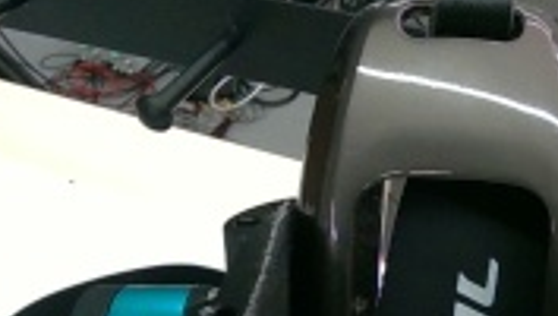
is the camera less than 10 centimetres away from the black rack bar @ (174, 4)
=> no
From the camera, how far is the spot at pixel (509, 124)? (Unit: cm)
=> 8.5
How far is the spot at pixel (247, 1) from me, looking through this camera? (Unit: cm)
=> 18.0
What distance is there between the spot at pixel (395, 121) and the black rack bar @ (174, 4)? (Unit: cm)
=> 11.5
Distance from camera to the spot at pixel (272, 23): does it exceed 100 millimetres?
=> yes
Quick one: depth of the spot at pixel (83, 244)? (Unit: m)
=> 0.378
